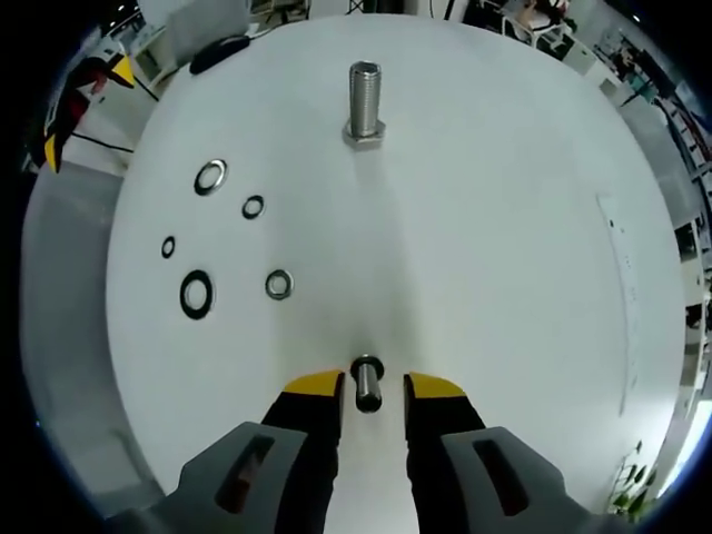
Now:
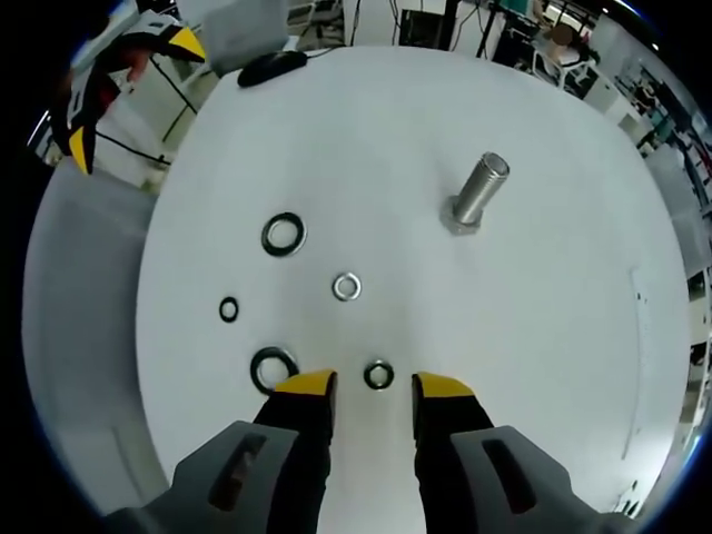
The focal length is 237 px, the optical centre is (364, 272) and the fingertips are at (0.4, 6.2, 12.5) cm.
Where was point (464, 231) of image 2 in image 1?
[365, 145]
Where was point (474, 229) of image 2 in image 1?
[376, 141]
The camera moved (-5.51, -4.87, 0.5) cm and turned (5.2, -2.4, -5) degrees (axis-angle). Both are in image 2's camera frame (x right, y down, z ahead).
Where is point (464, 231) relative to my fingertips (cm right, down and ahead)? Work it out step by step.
In image 1: (365, 145)
Lens distortion: small
Corrected for the turn = (365, 145) rotated by (-5.2, 2.4, 5) degrees = (384, 172)
Shift in x = 384 − 464 = -80 px
Pixels from centre = 384 − 364 = 20 px
Depth = (focal length × move right − pixels from centre × move ahead) ÷ shift = (237 × (-5.51) − 20 × 0.5) ÷ (-80) = (-1305.87 − 10) ÷ (-80) = -1315.87 ÷ (-80) = 16.4 cm
Right of the camera ≈ 7.5 cm
Down from the camera ≈ -3.0 cm
Offset = (right, down, depth) − fingertips = (7.5, -3.0, 16.4) − (0.4, 6.2, 12.5) = (7.1, -9.2, 3.9) cm
Is that point where the fingertips would close? no
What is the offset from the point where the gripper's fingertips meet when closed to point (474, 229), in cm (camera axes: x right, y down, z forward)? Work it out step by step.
In image 1: (376, 141)
Lens distortion: too large to triangulate
Depth ≈ 15.4 cm
Right of the camera ≈ 7.8 cm
Down from the camera ≈ -3.0 cm
Offset = (right, down, depth) − fingertips = (7.8, -3.0, 15.4) − (0.4, 6.2, 12.5) = (7.4, -9.2, 2.9) cm
Is that point where the fingertips would close? no
